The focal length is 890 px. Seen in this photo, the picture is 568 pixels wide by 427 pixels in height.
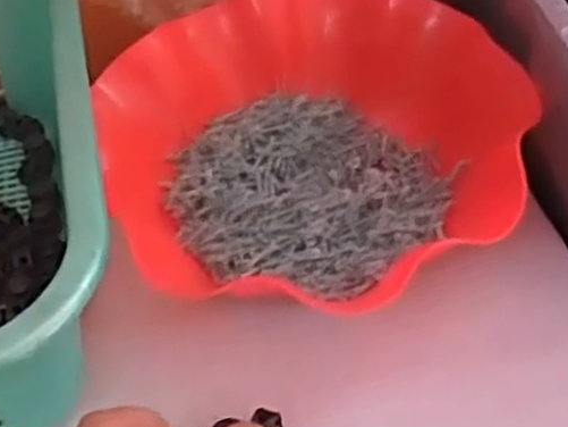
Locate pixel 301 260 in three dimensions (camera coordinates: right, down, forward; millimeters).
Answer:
(8, 23, 431)

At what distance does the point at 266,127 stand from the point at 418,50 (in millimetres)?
95

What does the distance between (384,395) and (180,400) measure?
3.71 inches

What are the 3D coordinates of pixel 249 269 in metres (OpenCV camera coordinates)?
(-0.016, 0.027, 0.432)

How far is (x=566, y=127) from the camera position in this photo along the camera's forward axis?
407 mm

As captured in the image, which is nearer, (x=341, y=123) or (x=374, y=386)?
(x=374, y=386)

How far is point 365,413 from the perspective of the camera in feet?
1.31

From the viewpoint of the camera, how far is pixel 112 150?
19.03 inches

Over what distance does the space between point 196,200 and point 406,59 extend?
5.64 inches

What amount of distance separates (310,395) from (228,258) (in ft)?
0.26

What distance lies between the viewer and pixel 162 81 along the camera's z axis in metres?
0.50

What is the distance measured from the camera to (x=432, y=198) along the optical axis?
0.46 metres

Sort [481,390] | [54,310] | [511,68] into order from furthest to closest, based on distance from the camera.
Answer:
[511,68] > [481,390] > [54,310]

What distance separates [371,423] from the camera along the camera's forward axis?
396 mm

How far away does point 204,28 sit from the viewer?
513 millimetres

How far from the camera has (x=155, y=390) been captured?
415mm

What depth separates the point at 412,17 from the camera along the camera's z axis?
1.631 ft

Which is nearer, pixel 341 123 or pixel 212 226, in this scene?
pixel 212 226

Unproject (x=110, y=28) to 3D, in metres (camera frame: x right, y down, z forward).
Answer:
(-0.110, -0.117, 0.563)

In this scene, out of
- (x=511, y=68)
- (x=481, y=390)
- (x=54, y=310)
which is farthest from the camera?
(x=511, y=68)

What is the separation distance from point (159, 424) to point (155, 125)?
0.669ft

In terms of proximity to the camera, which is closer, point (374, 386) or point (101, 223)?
point (101, 223)

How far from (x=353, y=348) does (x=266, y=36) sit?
200 mm
